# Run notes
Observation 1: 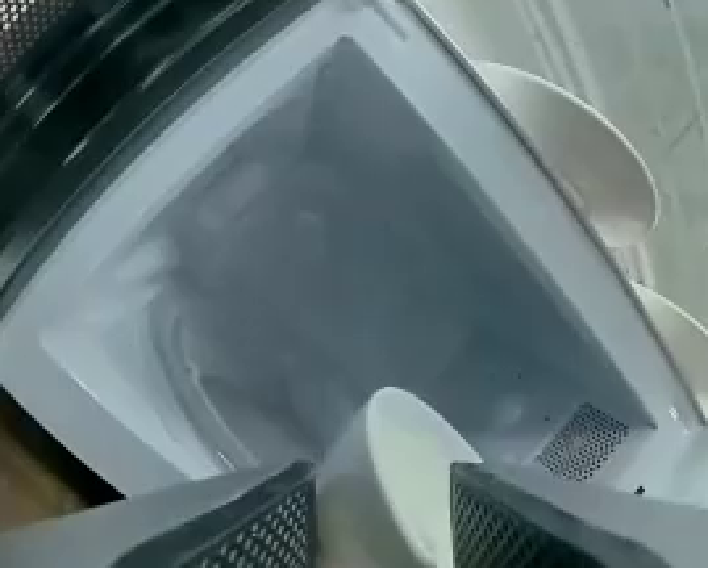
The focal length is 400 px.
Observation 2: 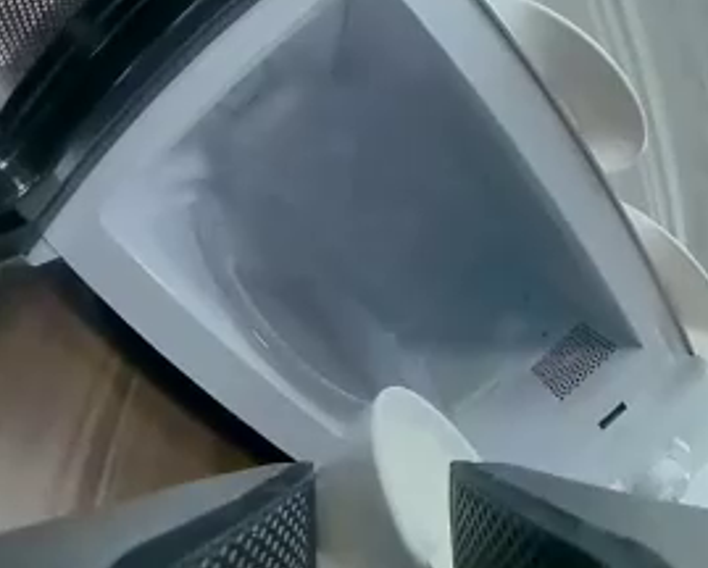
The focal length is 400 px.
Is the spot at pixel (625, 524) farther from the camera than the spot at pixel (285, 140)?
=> no
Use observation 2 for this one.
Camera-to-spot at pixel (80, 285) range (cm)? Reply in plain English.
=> From where the picture was taken, the spot at pixel (80, 285) is about 19.6cm away.
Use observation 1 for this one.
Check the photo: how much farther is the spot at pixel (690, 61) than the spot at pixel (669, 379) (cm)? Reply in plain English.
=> Relative to the camera, the spot at pixel (690, 61) is deeper than the spot at pixel (669, 379) by 162.7cm.
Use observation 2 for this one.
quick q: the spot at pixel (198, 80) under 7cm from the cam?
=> no
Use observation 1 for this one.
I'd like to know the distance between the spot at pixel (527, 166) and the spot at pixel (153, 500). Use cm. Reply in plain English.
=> Measured point to point, the spot at pixel (527, 166) and the spot at pixel (153, 500) are 17.6cm apart.
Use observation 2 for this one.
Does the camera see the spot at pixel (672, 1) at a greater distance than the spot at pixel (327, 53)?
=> yes
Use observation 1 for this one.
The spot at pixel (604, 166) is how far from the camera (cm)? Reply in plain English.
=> The depth of the spot at pixel (604, 166) is 14.3cm.
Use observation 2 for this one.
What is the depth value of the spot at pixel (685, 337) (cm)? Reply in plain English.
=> The camera sees the spot at pixel (685, 337) at a depth of 21.7cm.
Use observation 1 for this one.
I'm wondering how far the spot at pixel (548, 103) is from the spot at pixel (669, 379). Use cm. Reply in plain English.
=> As the crow flies, the spot at pixel (669, 379) to the spot at pixel (548, 103) is 17.8cm.
